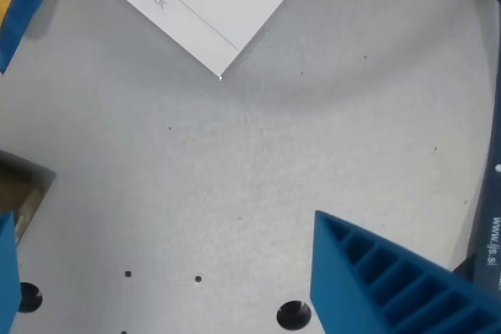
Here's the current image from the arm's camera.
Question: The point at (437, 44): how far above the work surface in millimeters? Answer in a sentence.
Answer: It's 0 millimeters up.

